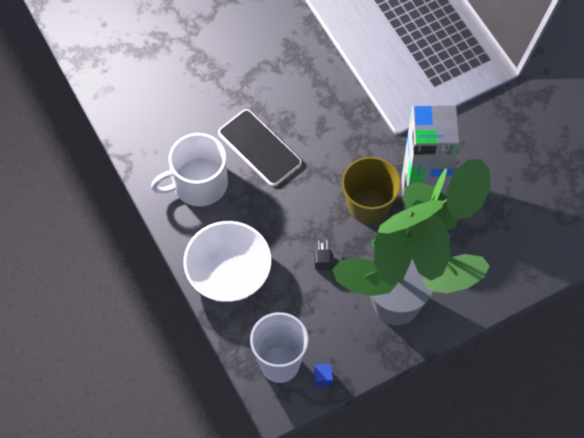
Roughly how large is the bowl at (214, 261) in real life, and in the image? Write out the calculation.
Physical size ≈ 13.4 cm
Edge pixels: (184, 261), (270, 261)
Size in pixels = 270 − 184 = 86 px
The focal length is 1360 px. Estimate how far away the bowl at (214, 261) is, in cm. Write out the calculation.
Distance = focal length × physical size ÷ size in pixels = 1360 × 13.4 ÷ 86 = 211.9 cm
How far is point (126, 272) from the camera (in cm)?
289.8
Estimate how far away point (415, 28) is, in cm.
233.0
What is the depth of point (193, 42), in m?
2.335
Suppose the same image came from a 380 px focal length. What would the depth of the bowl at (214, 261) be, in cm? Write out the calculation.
Distance = focal length × physical size ÷ size in pixels = 380 × 13.4 ÷ 86 = 59.2 cm
